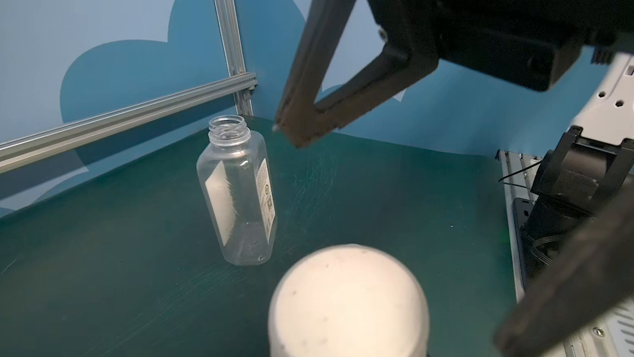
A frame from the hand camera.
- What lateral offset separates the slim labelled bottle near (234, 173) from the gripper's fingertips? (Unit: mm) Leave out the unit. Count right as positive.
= -117
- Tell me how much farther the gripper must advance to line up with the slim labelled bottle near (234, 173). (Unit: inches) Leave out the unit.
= 7.3
